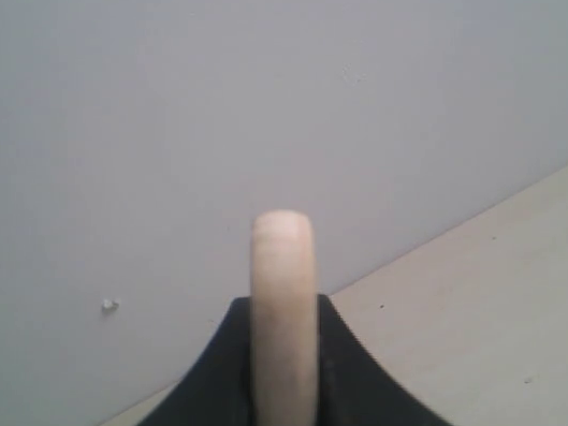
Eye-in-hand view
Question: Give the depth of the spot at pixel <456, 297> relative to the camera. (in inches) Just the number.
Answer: 17.2

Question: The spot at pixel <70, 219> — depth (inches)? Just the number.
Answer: 22.0

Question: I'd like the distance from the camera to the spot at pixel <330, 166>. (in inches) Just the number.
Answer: 19.7

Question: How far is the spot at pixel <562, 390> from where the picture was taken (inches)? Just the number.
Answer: 12.5

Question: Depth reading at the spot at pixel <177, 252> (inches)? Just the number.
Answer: 22.2

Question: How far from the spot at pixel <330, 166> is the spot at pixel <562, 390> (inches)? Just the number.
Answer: 10.3

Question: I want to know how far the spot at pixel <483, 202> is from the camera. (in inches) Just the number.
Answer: 19.8

